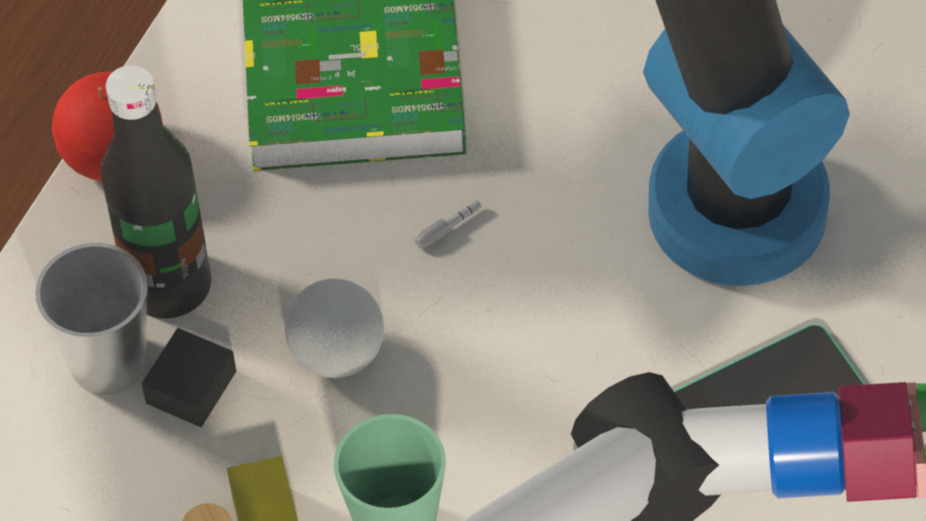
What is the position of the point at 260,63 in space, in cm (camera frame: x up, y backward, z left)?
(14.0, -235.3, 14.3)

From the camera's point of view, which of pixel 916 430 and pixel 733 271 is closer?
pixel 916 430

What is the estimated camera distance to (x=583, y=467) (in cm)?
187.8

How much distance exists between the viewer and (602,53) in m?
2.39

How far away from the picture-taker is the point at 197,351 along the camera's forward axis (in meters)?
2.23

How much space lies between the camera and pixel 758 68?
82.56 inches

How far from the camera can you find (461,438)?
221.7 cm

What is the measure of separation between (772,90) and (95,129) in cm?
47.8

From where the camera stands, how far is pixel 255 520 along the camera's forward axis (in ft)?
7.02

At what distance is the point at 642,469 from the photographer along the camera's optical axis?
6.242ft

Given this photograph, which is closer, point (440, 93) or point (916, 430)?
point (916, 430)

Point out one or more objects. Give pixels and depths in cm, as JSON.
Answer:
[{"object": "plug", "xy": [444, 226], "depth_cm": 229.6}, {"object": "ball", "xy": [334, 328], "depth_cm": 219.4}]

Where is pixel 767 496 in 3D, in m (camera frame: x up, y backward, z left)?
(-0.155, -2.185, -0.200)

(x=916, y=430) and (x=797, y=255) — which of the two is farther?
(x=797, y=255)

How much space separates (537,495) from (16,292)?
1.895ft

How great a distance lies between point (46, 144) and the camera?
3.43 m

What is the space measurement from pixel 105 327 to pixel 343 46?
27.1 cm
